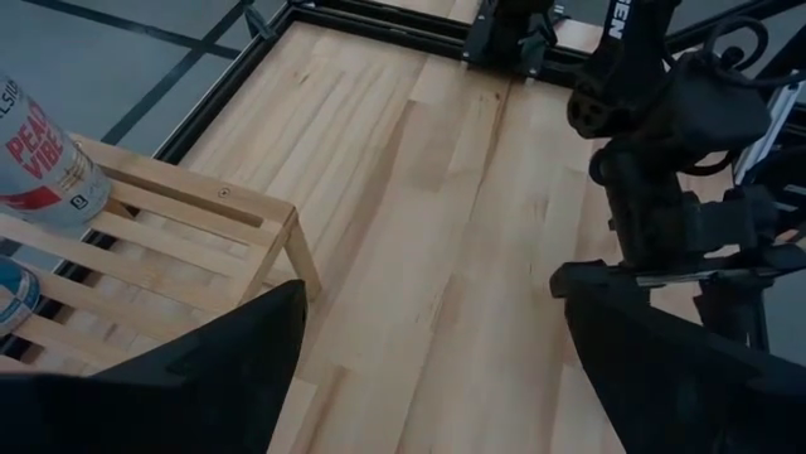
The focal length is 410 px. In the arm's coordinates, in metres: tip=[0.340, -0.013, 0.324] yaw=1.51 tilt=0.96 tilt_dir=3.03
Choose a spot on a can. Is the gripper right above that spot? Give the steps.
Can: at (54, 183)
Where the gripper would land: (393, 452)
Error right in the image ≈ -0.230 m
Error up in the image ≈ 0.128 m
Image right, in the arm's axes = (cos(yaw), sin(yaw)) = (cos(1.51), sin(1.51)) = (0.061, 0.998)
Image up, in the arm's axes = (-sin(yaw), cos(yaw)) = (-0.998, 0.061)
Move = error right × image right + error up × image up = -0.230 × (0.061, 0.998) + 0.128 × (-0.998, 0.061) = (-0.142, -0.222) m
Goal = tip + move = (0.340, -0.013) + (-0.142, -0.222) = (0.198, -0.235) m
Distance to move = √((-0.142)² + (-0.222)²) = 0.264 m
Lined up (within 0.02 m)? 0.264 ≥ 0.02, so no
